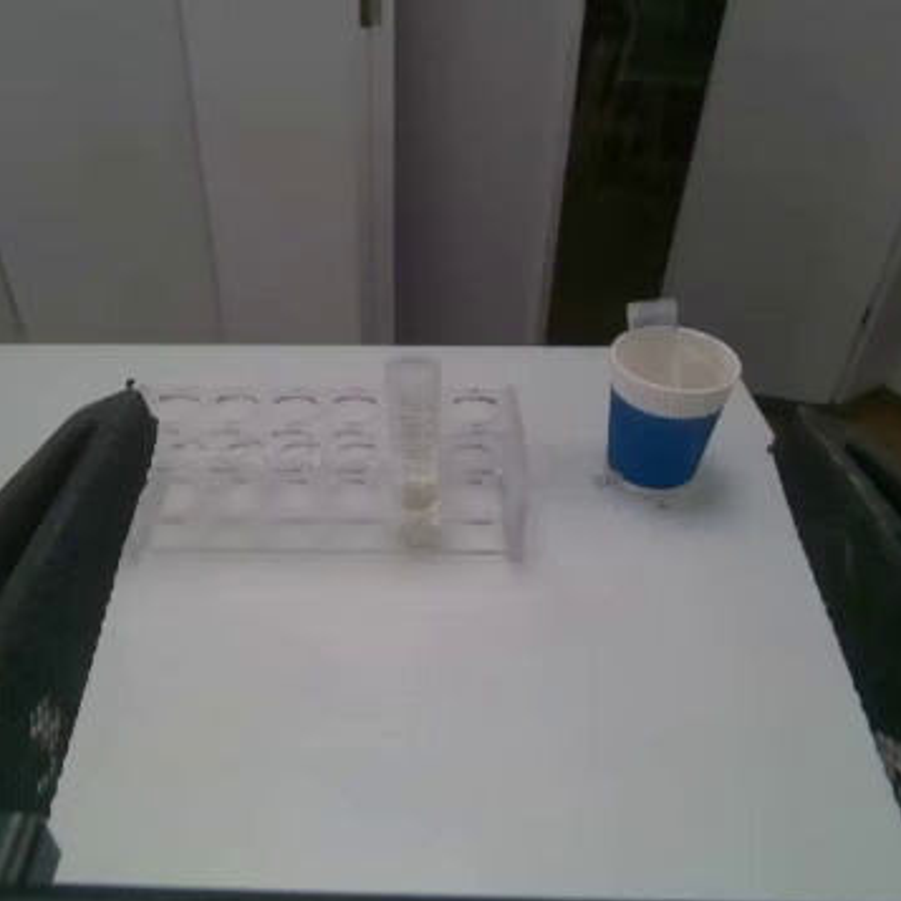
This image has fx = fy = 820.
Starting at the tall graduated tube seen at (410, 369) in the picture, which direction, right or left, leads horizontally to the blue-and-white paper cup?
Right.
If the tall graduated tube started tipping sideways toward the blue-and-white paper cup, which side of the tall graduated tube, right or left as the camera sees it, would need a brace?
Right.
